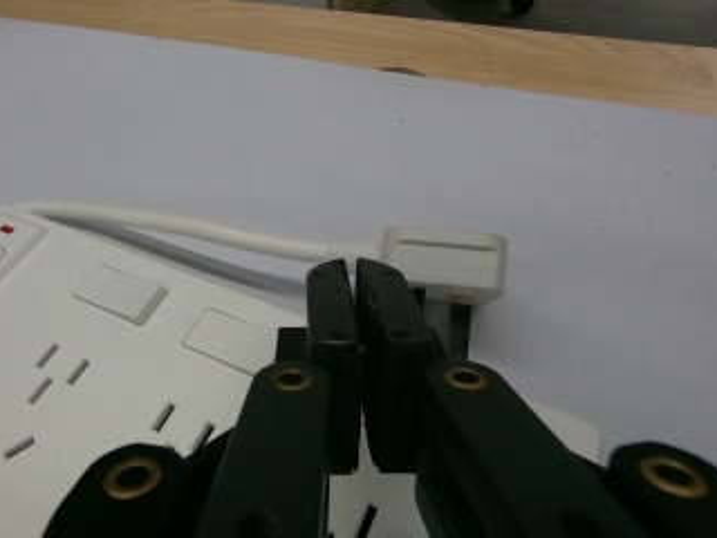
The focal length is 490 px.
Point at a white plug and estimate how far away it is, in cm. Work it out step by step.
Location: (453, 263)
Opposite edges: (385, 260), (503, 270)
Span in the image = √((503 − 385)² + (270 − 260)²) = 118 px
Real span ≈ 3.2 cm
Depth = focal length × real span / span in the image = 490 × 3.2 / 118 = 13.3 cm
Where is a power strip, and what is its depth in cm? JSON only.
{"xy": [59, 348], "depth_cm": 14.2}
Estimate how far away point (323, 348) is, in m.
0.079
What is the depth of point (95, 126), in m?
0.254
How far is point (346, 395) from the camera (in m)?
0.079
